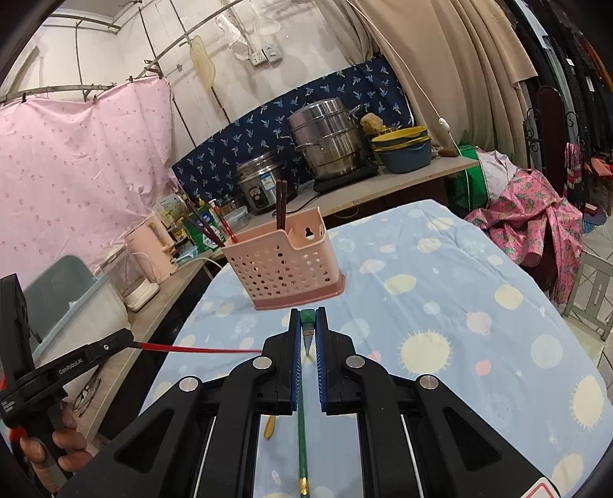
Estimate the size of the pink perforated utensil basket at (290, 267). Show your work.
Actual span ~ 16.1 cm
Edges: (268, 222), (298, 304)
Apparent span = sqrt((298 - 268)**2 + (304 - 222)**2) = 87 px
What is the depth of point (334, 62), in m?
1.034
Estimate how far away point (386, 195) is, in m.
0.800
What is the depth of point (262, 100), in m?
1.169
